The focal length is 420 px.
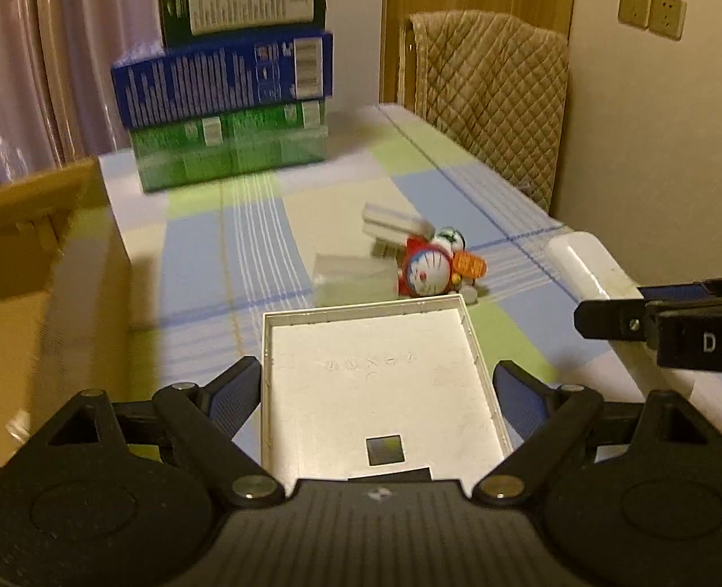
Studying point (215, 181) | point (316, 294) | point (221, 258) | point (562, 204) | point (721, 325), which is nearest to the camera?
point (721, 325)

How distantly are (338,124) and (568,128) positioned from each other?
62.5cm

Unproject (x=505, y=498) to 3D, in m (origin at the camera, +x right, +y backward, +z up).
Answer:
(0.022, -0.058, -0.033)

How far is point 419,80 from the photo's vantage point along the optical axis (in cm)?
69.6

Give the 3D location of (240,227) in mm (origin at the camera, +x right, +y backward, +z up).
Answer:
(-136, -462, 73)

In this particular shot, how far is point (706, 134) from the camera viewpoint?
1.908 feet

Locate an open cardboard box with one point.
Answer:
[8, 300]

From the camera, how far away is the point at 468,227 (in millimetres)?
462

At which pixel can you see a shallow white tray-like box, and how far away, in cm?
(374, 385), 15.5 cm

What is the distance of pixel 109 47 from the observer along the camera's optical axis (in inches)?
42.61

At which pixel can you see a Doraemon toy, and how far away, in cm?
(426, 271), 35.1 cm

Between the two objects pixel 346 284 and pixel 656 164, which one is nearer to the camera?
pixel 346 284

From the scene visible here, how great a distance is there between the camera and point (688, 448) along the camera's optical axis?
0.191ft

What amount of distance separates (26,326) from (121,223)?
187 mm

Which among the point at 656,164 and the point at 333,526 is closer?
the point at 333,526

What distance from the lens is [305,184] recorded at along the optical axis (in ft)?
1.752

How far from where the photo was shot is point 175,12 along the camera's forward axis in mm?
377

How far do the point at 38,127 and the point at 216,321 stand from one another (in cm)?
143.9

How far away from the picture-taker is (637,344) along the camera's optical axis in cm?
16.5

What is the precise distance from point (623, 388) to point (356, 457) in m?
0.264
